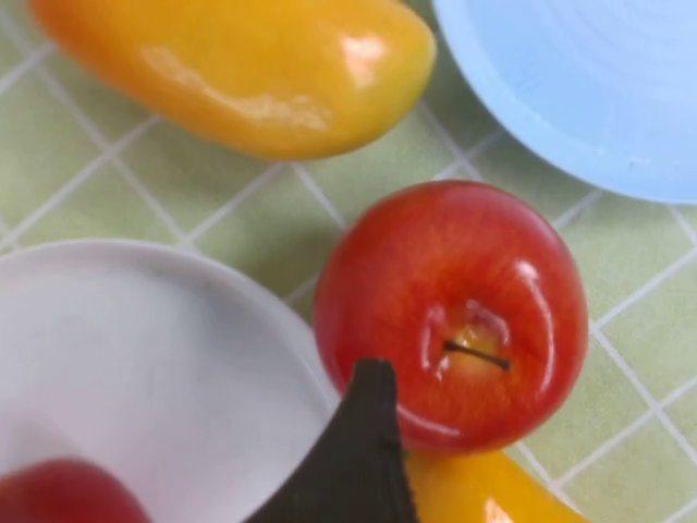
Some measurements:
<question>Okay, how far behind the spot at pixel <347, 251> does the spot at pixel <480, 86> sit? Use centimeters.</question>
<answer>3.3</answer>
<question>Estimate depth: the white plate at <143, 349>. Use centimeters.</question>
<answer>23.6</answer>
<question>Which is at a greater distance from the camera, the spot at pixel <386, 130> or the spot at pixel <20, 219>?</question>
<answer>spot at pixel <20, 219></answer>
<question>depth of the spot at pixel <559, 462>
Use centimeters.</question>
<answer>24.7</answer>
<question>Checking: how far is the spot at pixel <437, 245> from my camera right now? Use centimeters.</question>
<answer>17.2</answer>
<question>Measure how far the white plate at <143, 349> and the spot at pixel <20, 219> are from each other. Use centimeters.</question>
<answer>6.2</answer>
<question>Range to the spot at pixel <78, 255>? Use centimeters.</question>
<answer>22.1</answer>
